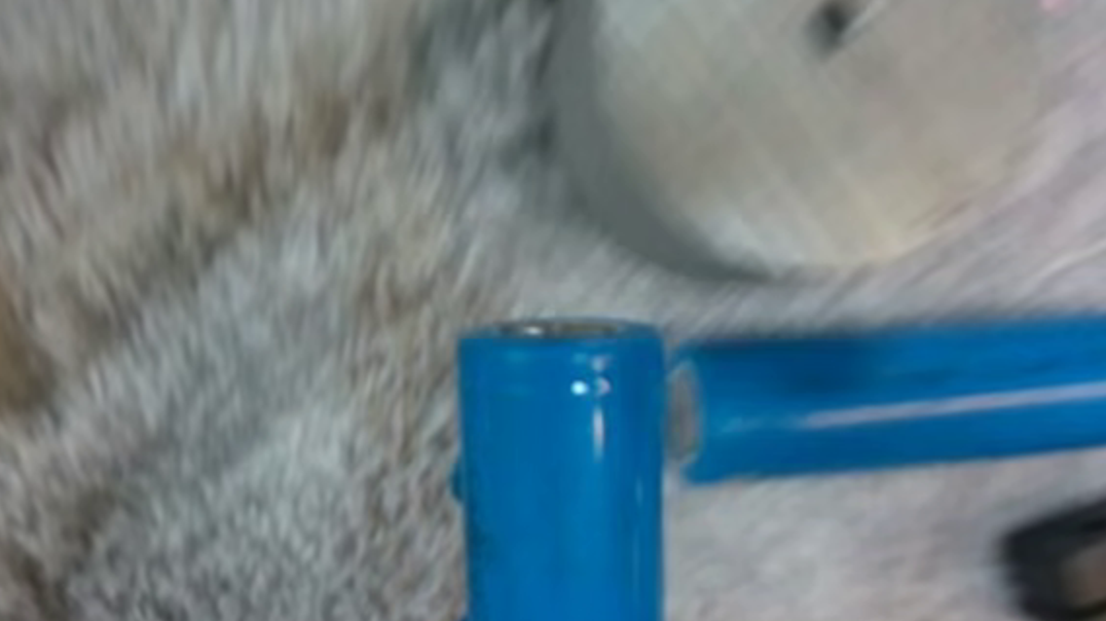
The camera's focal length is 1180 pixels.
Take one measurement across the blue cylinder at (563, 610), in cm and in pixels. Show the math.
Real size ~ 1.5 cm
Opposite edges: (468, 610), (661, 610)
Size in the image = 661 - 468 = 193 px
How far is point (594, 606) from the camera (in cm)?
8.7
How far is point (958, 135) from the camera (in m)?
0.12
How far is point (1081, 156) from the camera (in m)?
0.16
